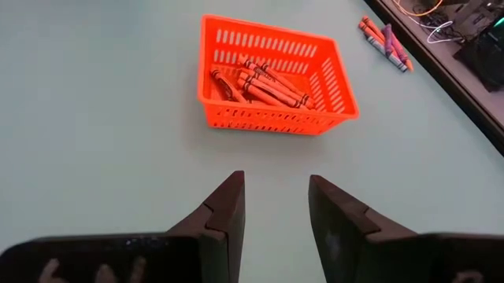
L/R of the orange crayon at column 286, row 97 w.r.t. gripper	right
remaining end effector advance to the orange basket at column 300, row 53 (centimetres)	22
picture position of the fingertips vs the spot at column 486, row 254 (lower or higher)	higher
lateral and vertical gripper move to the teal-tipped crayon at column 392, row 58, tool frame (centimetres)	right 20, up 4
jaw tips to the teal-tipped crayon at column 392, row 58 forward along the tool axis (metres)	0.32
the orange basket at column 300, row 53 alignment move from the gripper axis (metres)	right 0.04, up 0.05
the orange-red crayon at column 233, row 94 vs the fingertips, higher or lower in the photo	higher
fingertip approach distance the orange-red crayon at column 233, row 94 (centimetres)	17
